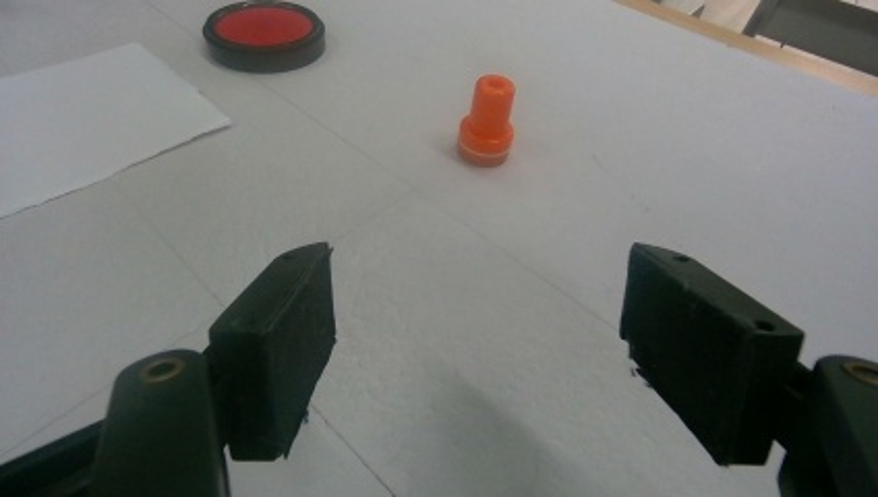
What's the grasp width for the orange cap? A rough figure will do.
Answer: Just about 2 cm.
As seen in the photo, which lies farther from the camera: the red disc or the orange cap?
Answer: The red disc.
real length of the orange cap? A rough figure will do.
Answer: It measures roughly 4 cm.
